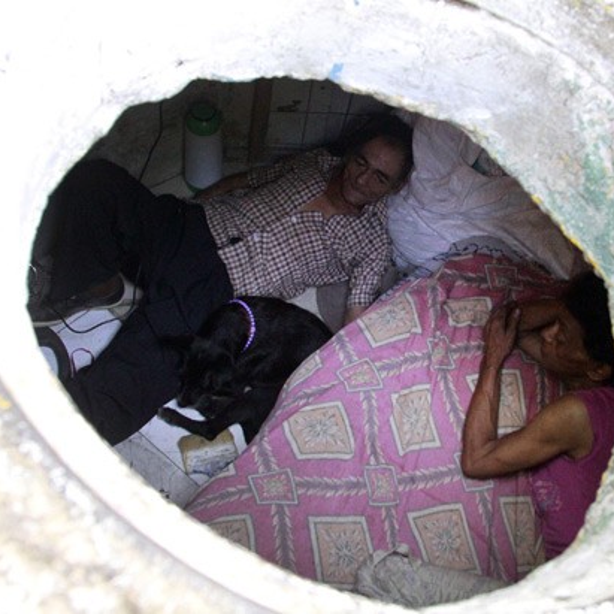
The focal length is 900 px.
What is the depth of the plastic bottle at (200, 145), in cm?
375.6
